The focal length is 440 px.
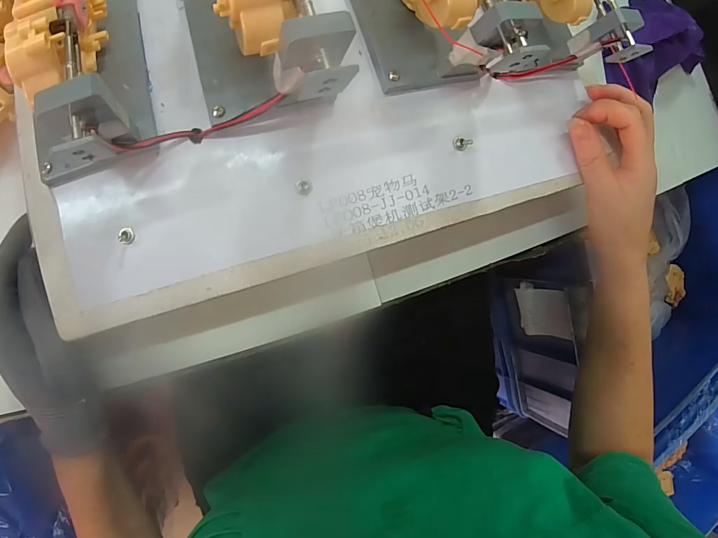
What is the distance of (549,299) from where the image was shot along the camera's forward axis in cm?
54.0

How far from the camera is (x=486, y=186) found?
254 millimetres

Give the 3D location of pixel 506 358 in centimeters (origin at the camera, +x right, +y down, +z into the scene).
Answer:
(24.5, 14.9, 68.5)

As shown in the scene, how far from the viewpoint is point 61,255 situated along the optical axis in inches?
7.53

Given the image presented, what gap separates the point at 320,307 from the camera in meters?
0.308

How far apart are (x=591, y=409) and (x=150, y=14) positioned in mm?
444

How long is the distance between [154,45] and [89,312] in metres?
0.153

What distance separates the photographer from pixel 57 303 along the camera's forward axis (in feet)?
0.624

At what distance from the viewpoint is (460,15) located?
186 mm

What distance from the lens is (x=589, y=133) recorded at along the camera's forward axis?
0.813 feet

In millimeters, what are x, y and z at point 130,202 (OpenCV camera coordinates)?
(-119, -34, 201)

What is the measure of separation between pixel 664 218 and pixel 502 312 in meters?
0.416

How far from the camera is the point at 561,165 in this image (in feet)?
0.880

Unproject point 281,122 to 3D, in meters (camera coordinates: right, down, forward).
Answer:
(-0.041, -0.079, 0.222)

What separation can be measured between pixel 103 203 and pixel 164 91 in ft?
0.227

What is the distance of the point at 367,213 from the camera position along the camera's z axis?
0.235m
